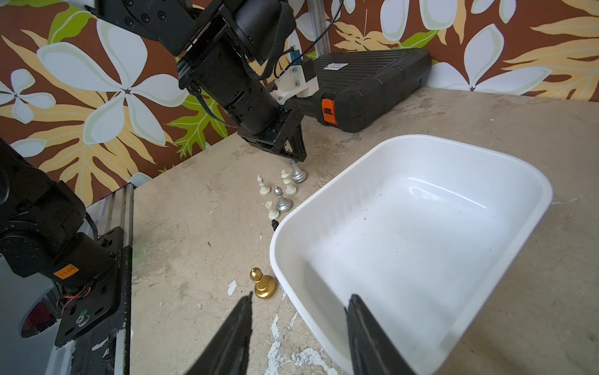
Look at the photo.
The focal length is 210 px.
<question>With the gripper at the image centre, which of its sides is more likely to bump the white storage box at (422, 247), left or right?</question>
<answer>right</answer>
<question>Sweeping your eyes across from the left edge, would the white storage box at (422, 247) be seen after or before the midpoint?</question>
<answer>after</answer>
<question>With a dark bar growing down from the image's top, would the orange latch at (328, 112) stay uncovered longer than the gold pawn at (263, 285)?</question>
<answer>no</answer>
